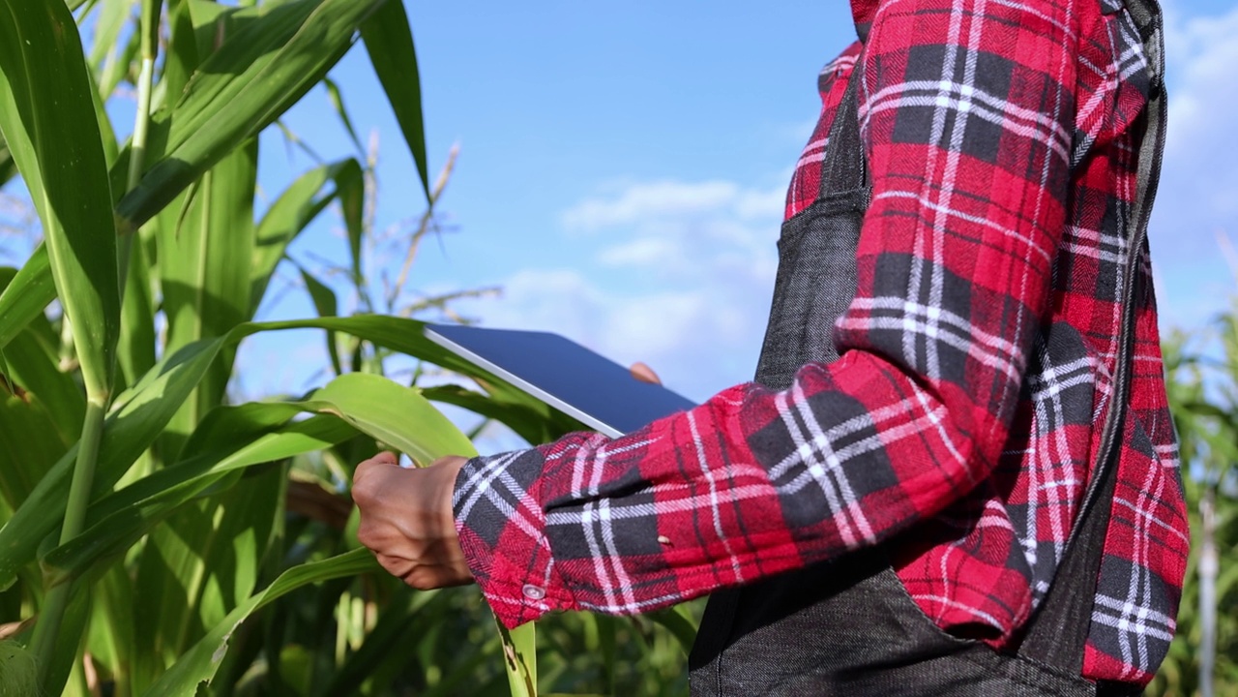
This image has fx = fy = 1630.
Seen from the camera, the shirt cuff lies at a depth of 958 mm.
The overall length of the shirt cuff works out to 100 mm.
Along the camera's viewing axis, the green leaf at column 192, row 481 is 1163 mm out.
distance from the green leaf at column 192, row 481 to the shirt cuff at column 508, row 536 is roughly 316 mm
